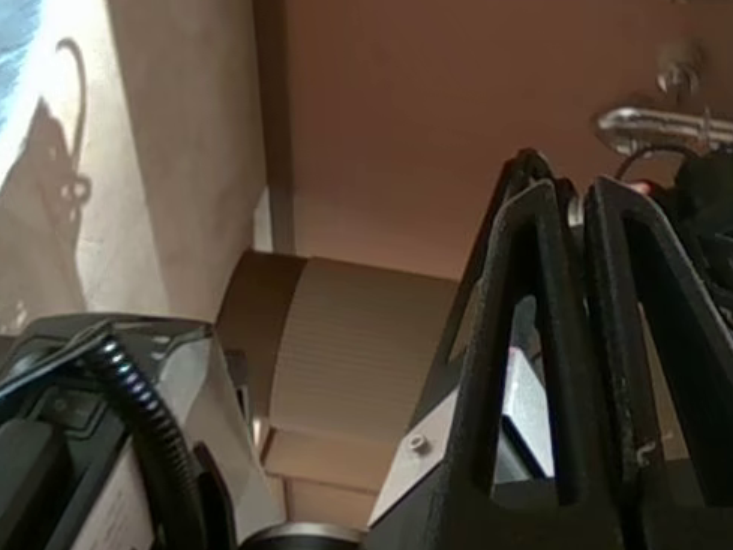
the point at (435, 62) z-depth - 1.3 metres
the point at (645, 102) distance to camera - 1.2 metres
est. distance the point at (460, 125) to the point at (435, 62) - 0.1 metres
real distance the point at (645, 102) to the point at (344, 146) - 0.4 metres
dist the point at (672, 26) to the point at (309, 194) - 0.6 metres
